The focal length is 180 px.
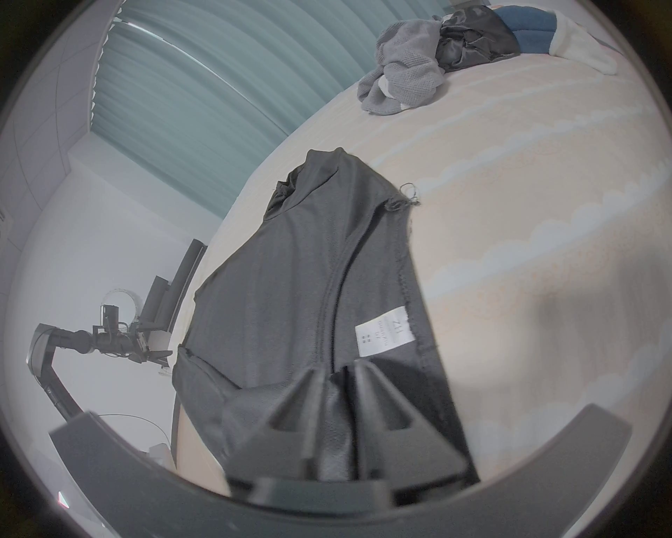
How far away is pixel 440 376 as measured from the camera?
0.068 metres

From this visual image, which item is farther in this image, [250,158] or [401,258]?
[250,158]

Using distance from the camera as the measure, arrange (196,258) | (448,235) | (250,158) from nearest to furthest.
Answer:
(448,235) < (250,158) < (196,258)

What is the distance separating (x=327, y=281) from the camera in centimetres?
14.0

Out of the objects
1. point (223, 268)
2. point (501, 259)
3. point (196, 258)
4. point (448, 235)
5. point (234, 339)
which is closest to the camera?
point (501, 259)

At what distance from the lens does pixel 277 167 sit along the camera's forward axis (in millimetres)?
594

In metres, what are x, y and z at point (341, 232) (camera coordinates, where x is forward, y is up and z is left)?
(0.156, 0.033, -0.005)

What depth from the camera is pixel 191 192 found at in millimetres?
1790

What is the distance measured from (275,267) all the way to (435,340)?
182mm

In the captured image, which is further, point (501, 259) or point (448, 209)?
point (448, 209)

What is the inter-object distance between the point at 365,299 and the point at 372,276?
16 mm

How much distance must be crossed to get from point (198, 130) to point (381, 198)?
2148mm

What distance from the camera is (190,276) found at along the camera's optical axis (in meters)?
1.792

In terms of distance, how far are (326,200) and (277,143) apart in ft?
5.323

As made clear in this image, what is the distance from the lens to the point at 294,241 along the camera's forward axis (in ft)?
0.677

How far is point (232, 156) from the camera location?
1490 mm

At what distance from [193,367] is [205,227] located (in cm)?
241.1

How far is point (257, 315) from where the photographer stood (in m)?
0.188

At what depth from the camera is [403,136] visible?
0.169 meters

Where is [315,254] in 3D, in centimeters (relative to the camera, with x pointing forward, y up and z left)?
(16.7, 1.4, 1.8)

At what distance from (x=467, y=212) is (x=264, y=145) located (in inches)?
72.30

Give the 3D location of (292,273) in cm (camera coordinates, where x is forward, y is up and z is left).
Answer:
(17.8, -0.4, 4.3)
